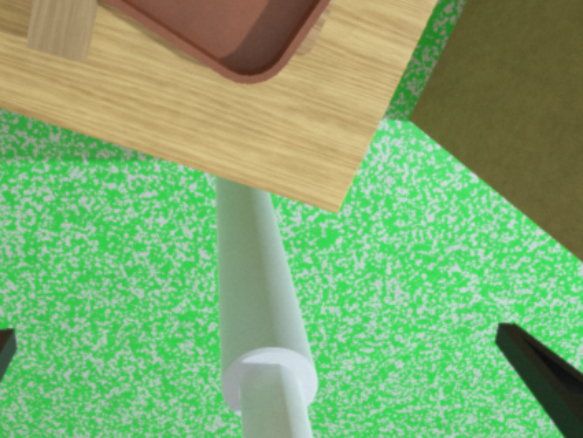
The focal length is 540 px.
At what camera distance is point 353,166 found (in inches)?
17.62

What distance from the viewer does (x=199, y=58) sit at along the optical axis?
36.4cm

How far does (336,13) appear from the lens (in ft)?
1.278

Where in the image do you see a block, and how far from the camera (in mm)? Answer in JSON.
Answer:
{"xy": [62, 21], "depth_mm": 338}

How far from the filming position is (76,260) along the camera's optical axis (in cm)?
121.5

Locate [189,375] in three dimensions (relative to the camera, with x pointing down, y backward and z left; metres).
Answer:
(0.400, -1.410, 0.265)

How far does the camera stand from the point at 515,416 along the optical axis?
1.620 meters

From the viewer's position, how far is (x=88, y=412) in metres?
1.422

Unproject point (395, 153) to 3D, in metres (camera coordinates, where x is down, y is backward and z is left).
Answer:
(-0.147, -1.208, -0.225)

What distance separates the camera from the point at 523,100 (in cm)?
84.0

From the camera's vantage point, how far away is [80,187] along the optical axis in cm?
113.7

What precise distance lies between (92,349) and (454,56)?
1070 millimetres

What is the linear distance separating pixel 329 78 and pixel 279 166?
0.265 feet
